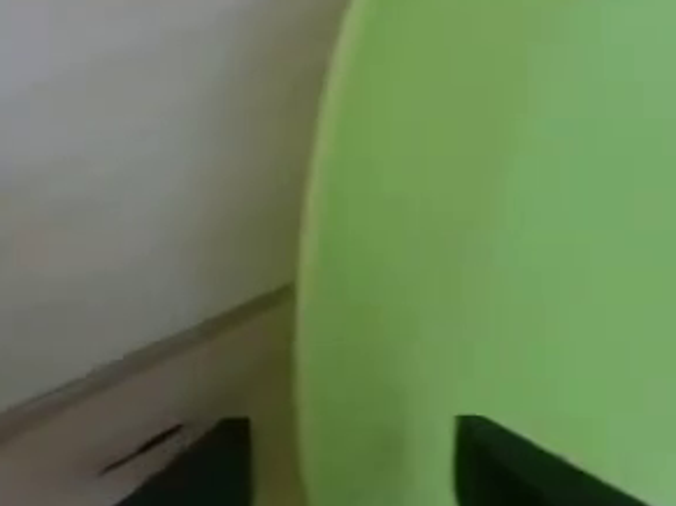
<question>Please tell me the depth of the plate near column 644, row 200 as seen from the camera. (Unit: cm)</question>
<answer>13.3 cm</answer>
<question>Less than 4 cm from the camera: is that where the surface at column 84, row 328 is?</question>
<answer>no</answer>
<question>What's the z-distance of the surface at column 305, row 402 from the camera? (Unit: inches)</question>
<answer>3.7 in</answer>
